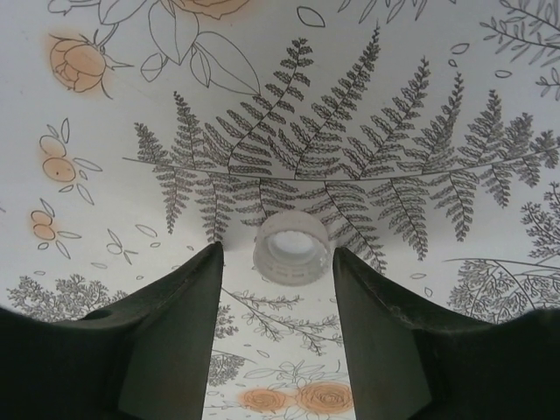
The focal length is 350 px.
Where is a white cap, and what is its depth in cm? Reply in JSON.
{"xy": [292, 253], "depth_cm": 14.8}
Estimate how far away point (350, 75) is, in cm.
11.0
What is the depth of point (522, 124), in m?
0.116
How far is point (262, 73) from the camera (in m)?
0.111
